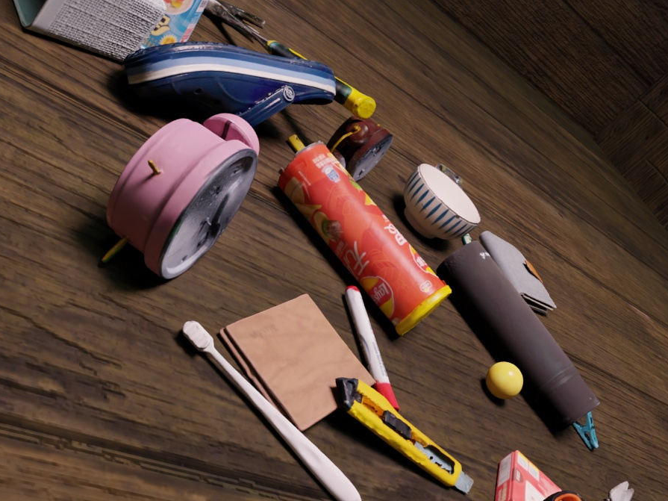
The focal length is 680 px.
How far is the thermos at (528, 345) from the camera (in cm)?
84.9
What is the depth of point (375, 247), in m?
0.690
